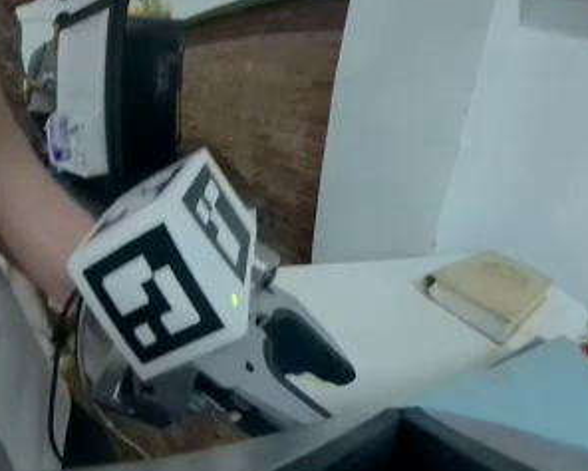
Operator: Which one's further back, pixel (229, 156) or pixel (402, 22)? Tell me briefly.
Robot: Pixel (229, 156) is deeper.
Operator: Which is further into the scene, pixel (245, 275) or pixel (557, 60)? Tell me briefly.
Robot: Pixel (557, 60), it's more distant.
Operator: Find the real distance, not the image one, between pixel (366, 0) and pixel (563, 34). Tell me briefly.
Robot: The distance is about 50.0 centimeters.
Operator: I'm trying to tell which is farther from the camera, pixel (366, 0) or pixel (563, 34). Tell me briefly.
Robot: I think pixel (366, 0).
